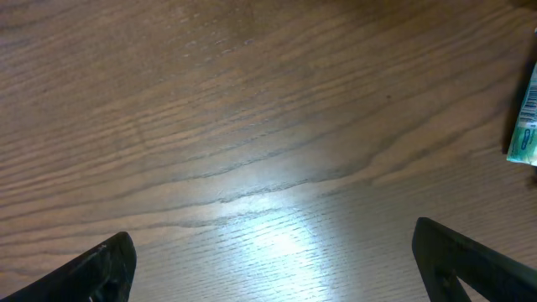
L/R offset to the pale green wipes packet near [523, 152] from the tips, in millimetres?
right by 187 millimeters
